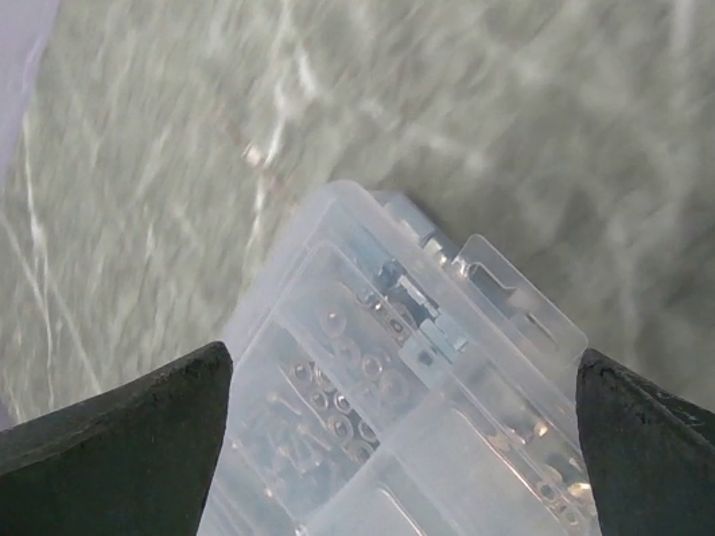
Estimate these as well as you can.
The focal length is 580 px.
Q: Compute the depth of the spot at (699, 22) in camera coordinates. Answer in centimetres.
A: about 14.4 centimetres
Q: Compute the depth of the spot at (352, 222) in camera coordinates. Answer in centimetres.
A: about 21.7 centimetres
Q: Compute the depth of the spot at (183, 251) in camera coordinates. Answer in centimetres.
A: about 28.2 centimetres
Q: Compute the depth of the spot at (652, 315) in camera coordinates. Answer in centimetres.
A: about 16.0 centimetres
